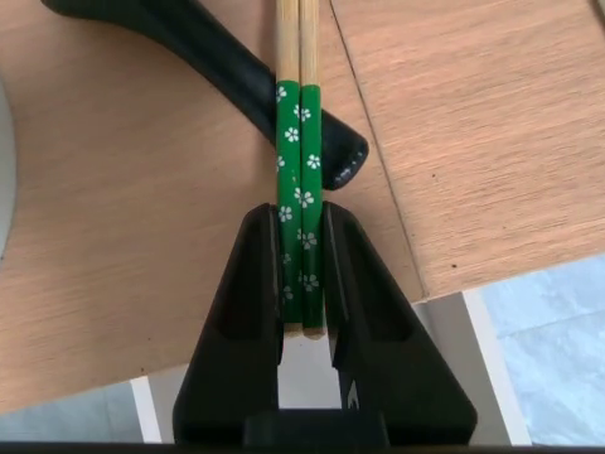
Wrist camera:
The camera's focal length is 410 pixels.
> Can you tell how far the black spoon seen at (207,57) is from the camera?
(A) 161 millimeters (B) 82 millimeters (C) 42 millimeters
A
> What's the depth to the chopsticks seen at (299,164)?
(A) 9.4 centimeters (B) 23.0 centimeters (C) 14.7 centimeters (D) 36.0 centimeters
C
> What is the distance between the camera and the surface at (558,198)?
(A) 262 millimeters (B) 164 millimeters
B
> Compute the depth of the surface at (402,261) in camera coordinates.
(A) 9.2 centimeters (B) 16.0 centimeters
B
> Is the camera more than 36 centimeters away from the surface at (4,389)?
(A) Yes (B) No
B
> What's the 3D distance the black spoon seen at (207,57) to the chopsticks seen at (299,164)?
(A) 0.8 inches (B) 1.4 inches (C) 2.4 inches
C
